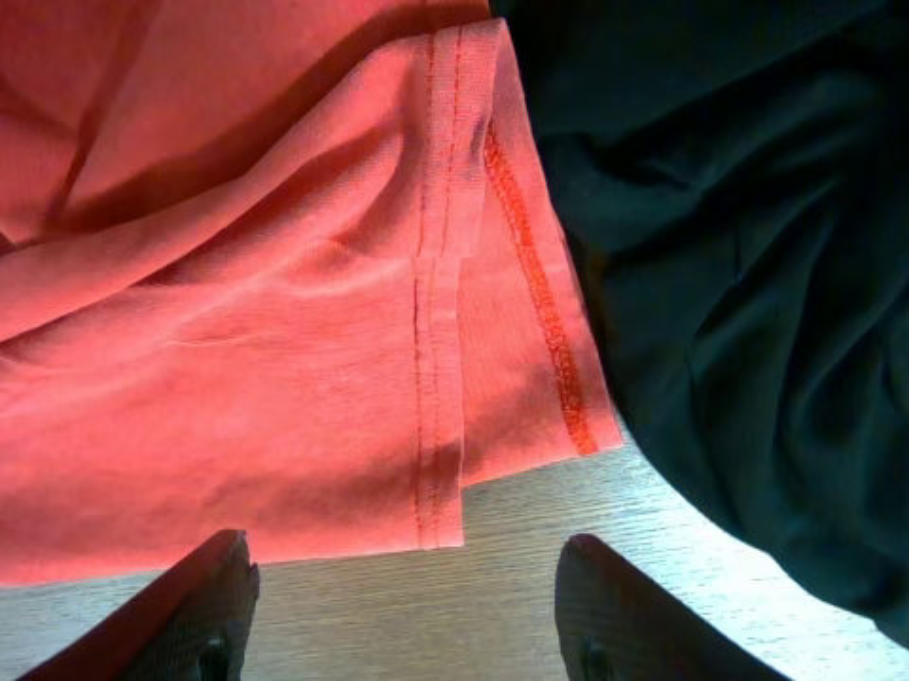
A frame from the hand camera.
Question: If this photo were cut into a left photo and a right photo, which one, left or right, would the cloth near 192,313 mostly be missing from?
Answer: Right.

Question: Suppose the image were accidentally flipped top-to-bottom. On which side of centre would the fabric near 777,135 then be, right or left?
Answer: Right.

